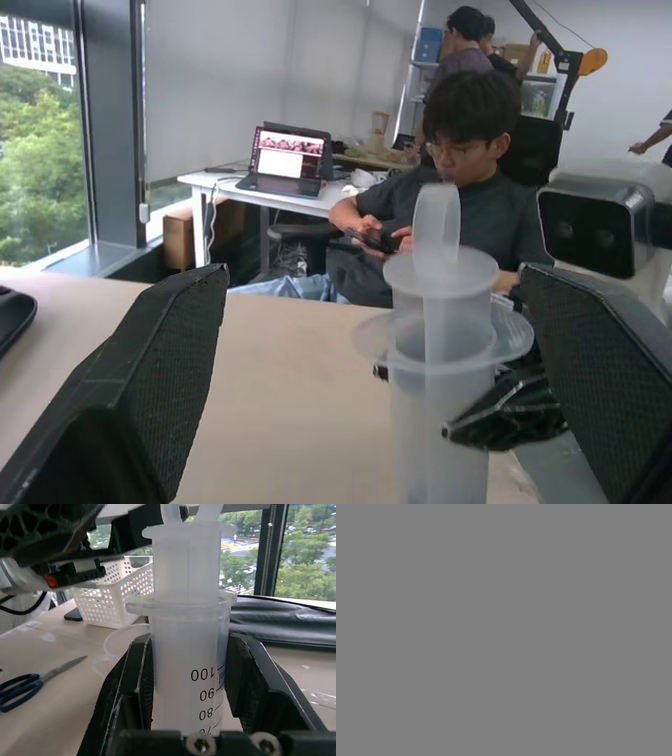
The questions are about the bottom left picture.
> Is the gap between the camera and the barrel seen at x=186, y=661 smaller than 18 cm?
yes
> Is the gap between the camera and the spot at pixel x=161, y=581 smaller than 20 cm?
yes
> Is the gap between the camera and the spot at pixel x=272, y=525 smaller than 100 cm?
yes
